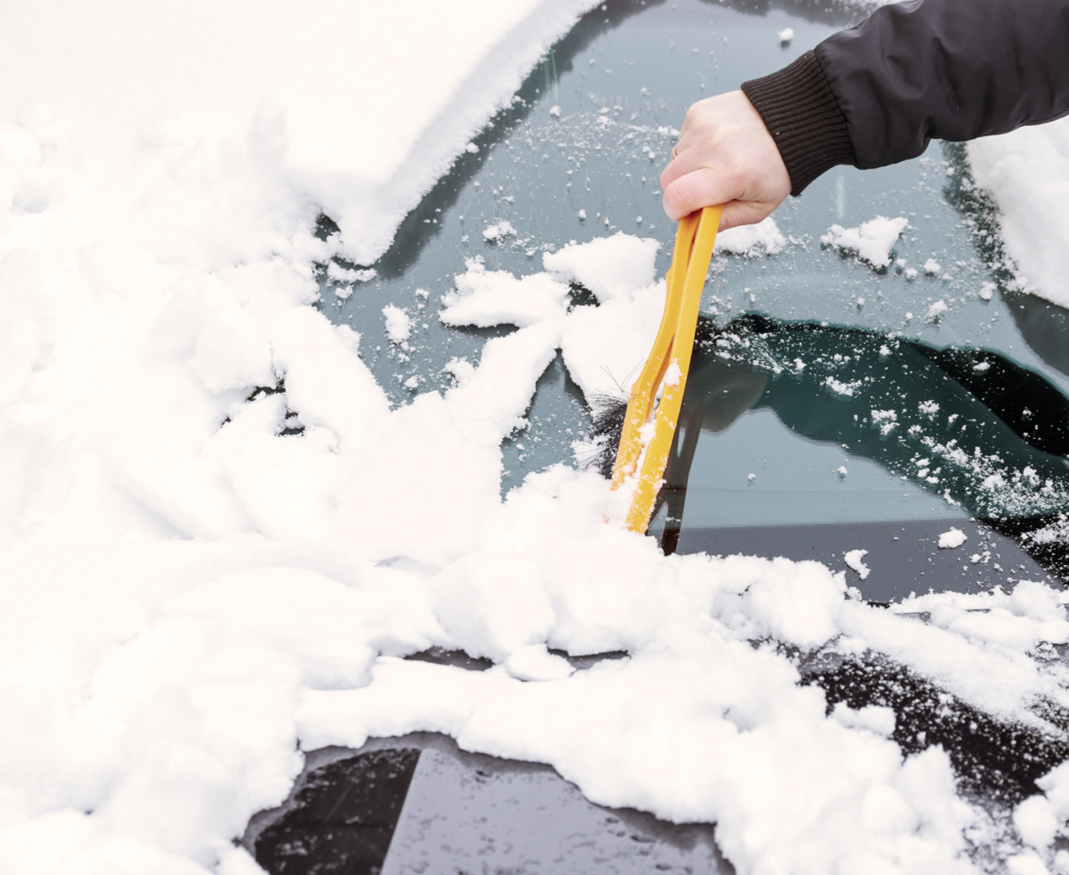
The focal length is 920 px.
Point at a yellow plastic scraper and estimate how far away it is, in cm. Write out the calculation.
Location: (664, 370)
Edges: (629, 527), (709, 206)
Apparent size = sqrt((709 - 629)^2 + (527 - 206)^2) = 331 px
Physical size ≈ 23.9 cm
Distance = focal length * physical size / apparent size = 920 * 23.9 / 331 = 66.4 cm
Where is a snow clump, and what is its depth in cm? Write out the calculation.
Location: (606, 264)
Edges: (543, 265), (653, 263)
Apparent size = sqrt((653 - 543)^2 + (265 - 263)^2) = 110 px
Physical size ≈ 9.3 cm
Distance = focal length * physical size / apparent size = 920 * 9.3 / 110 = 77.8 cm
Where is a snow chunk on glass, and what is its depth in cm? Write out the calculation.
Location: (868, 238)
Edges: (822, 242), (900, 235)
Apparent size = sqrt((900 - 822)^2 + (242 - 235)^2) = 78 px
Physical size ≈ 6.8 cm
Distance = focal length * physical size / apparent size = 920 * 6.8 / 78 = 80.2 cm
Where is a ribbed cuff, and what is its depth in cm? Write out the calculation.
Location: (803, 119)
Edges: (782, 69), (823, 171)
Apparent size = sqrt((823 - 782)^2 + (171 - 69)^2) = 110 px
Physical size ≈ 8.4 cm
Distance = focal length * physical size / apparent size = 920 * 8.4 / 110 = 70.3 cm
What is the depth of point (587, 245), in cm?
78.7
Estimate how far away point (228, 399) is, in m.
0.718
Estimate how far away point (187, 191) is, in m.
0.802
